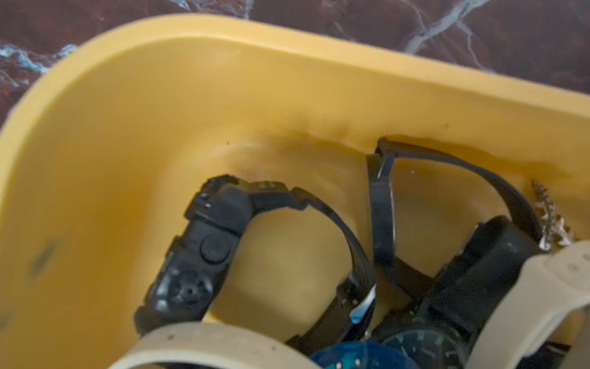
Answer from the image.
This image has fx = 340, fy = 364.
[request] Give a pixel on the yellow storage box, and its distance along the optical axis in meters. Answer N/A if you can't see it.
[reply] (89, 160), 0.108 m
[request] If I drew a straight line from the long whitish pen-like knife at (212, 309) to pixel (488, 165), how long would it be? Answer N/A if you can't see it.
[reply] N/A
[request] Is there a blue watch in view?
[reply] Yes.
